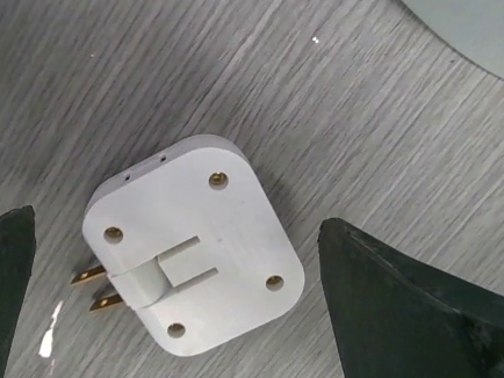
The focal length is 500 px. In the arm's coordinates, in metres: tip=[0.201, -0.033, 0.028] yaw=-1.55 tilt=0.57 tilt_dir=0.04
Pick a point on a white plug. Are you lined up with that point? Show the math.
White plug: pixel (184, 233)
Spot straight below the gripper: (175, 222)
Error right in the picture ≈ 0.003 m
Error up in the picture ≈ -0.004 m
Picture right, in the arm's axes = (cos(yaw), sin(yaw)) = (cos(-1.55), sin(-1.55)) = (0.021, -1.000)
Picture up, in the arm's axes = (-sin(yaw), cos(yaw)) = (1.000, 0.021)
Move = error right × picture right + error up × picture up = 0.003 × (0.021, -1.000) + (-0.004) × (1.000, 0.021) = (-0.004, -0.003) m
Target = tip + move = (0.201, -0.033) + (-0.004, -0.003) = (0.197, -0.036) m
Length of the move = √((-0.004)² + (-0.003)²) = 0.005 m
Lined up (within 0.02 m)? 0.005 < 0.02, so yes
